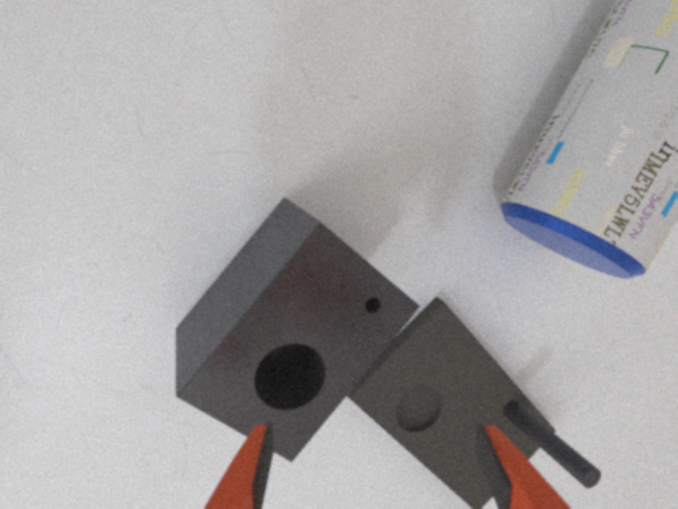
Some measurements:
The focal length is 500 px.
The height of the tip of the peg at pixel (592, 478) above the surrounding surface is 5.7 cm.
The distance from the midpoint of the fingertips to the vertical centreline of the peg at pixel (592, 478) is 13.1 cm.
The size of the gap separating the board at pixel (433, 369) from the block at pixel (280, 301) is 3.4 cm.
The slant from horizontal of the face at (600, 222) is 31 deg.
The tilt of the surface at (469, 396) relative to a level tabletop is 0 deg.
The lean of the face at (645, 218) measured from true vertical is 85 deg.
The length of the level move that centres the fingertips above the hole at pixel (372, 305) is 2.9 cm.
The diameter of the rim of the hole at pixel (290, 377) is 2.5 cm.
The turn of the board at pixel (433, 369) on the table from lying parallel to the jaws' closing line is 48 deg.
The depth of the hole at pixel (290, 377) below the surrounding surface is 2.7 cm.
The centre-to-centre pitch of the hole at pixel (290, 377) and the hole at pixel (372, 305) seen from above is 3.7 cm.
